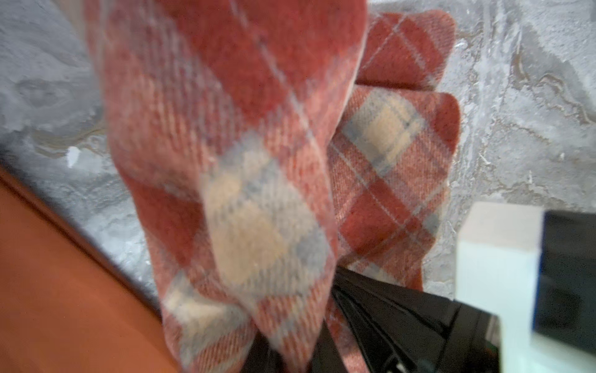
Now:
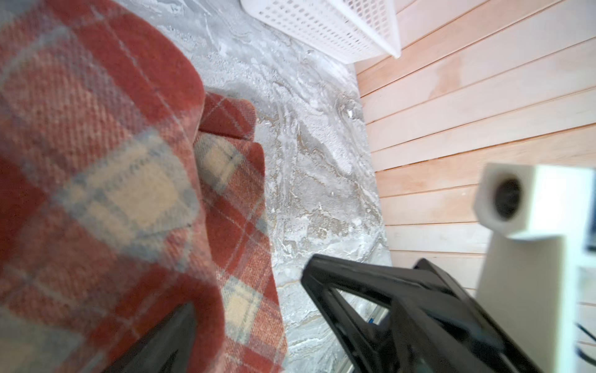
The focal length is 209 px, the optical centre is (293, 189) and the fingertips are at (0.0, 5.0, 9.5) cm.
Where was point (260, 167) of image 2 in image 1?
[451, 138]
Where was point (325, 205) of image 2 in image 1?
[541, 176]
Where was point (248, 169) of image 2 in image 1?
[430, 141]
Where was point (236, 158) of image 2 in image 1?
[414, 125]
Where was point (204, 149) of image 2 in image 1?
[372, 113]
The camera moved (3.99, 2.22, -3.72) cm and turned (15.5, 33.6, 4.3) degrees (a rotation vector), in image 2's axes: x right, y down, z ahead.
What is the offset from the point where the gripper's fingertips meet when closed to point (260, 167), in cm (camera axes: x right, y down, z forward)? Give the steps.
In image 1: (451, 138)
Lens distortion: small
With the camera's turn undone = (451, 138) rotated by (-15.5, -33.6, -4.3) degrees = (302, 196)
Parallax in x = 302 − 260 = 42 px
Pixels from centre = 302 − 293 = 9 px
Depth = (focal length × move right − pixels from centre × move ahead) / parallax = (209 × 3.99 − 9 × (-3.72)) / 42 = (833.91 − (-33.48)) / 42 = 867.39 / 42 = 20.7 cm
Right of the camera = (x − centre x) × depth / focal length = (260 − 293) × 20.7 / 209 = -3.3 cm
Down from the camera = (y − centre y) × depth / focal length = (167 − 189) × 20.7 / 209 = -2.2 cm
From the fingertips = (right, down, depth) − fingertips = (-3.3, -2.2, 20.7) − (0.0, 5.0, 9.5) = (-3.3, -7.2, 11.2) cm
Between the fingers? no
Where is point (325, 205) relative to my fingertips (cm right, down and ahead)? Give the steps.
In image 1: (541, 176)
Lens distortion: small
With the camera's turn undone = (541, 176) rotated by (-15.5, -33.6, -4.3) degrees = (356, 220)
Parallax in x = 356 − 325 = 31 px
Pixels from centre = 356 − 293 = 63 px
Depth = (focal length × move right − pixels from centre × move ahead) / parallax = (209 × 3.99 − 63 × (-3.72)) / 31 = (833.91 − (-234.36)) / 31 = 1068.27 / 31 = 34.5 cm
Right of the camera ≈ 5.3 cm
Down from the camera ≈ 2.4 cm
From the fingertips = (right, down, depth) − fingertips = (5.3, 2.4, 34.5) − (0.0, 5.0, 9.5) = (5.3, -2.6, 25.0) cm
Between the fingers? no
